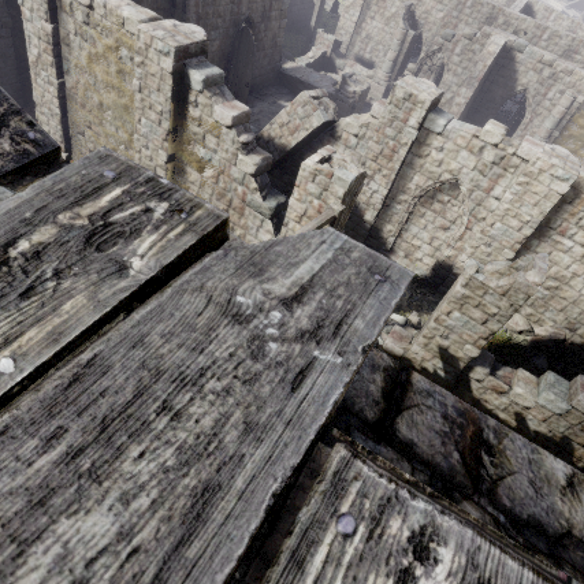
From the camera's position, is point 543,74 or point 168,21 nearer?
point 168,21

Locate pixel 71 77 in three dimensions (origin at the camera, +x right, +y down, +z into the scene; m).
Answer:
(-6.86, -6.75, 13.57)

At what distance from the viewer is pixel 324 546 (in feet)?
3.01

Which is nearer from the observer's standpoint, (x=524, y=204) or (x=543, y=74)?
(x=524, y=204)

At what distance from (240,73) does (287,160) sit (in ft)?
21.5

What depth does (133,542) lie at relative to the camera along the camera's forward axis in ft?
2.78

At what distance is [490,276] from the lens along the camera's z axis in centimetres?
1042

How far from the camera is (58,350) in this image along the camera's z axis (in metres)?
1.08

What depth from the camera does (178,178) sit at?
13358 mm

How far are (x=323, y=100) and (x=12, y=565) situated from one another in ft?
54.2

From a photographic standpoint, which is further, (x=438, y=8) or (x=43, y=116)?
(x=438, y=8)

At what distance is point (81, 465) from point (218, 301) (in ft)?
1.64

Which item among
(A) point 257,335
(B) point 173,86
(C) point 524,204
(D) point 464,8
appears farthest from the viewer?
(D) point 464,8

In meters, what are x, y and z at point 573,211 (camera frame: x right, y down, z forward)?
(8.39, -2.42, 12.47)

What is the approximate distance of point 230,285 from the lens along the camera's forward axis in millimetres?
1287

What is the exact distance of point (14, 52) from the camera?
52.1ft

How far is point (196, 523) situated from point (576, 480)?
1.61m

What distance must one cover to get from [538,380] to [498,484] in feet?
36.9

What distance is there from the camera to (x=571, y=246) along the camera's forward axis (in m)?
13.1

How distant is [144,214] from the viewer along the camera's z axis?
141 centimetres

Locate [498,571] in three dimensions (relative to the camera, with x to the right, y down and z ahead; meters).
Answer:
(0.43, 0.57, 0.93)

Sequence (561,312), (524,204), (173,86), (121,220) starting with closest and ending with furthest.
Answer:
(121,220) < (173,86) < (524,204) < (561,312)

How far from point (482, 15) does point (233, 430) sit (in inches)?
1266
